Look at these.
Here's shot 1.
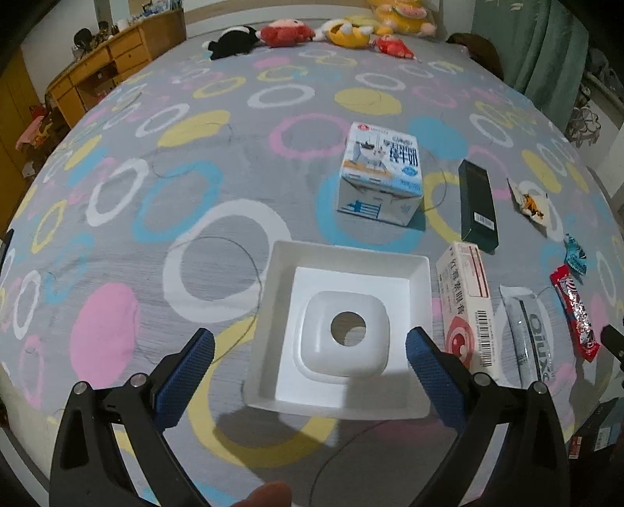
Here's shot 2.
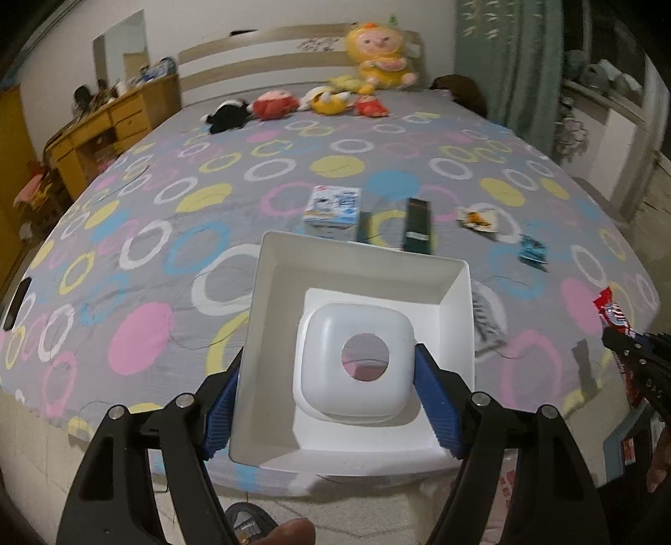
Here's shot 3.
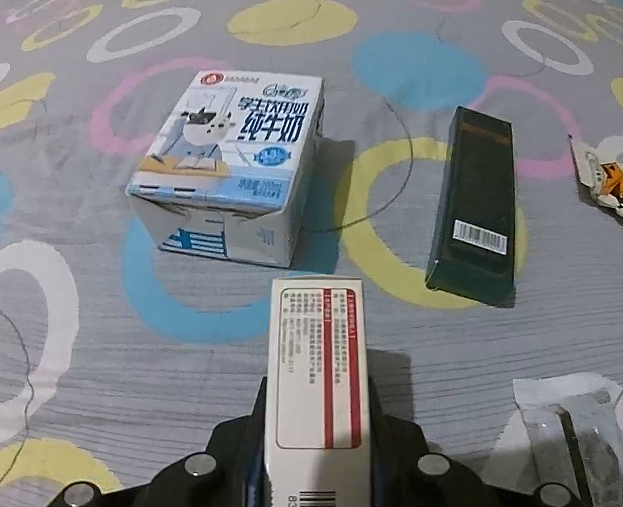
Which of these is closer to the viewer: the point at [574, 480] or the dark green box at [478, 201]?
the point at [574, 480]
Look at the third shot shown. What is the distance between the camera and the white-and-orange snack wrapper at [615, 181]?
19.7 centimeters
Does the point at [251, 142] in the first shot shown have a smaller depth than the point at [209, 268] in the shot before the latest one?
yes
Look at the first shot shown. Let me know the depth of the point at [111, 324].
15.0 centimeters
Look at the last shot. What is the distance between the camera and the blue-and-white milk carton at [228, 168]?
14.6 centimeters
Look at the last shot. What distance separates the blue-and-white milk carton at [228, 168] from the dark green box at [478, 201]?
11.2 centimeters
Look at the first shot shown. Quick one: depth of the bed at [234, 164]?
23.1 centimeters
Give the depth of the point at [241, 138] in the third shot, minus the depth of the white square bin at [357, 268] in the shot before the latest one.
2.0 centimeters
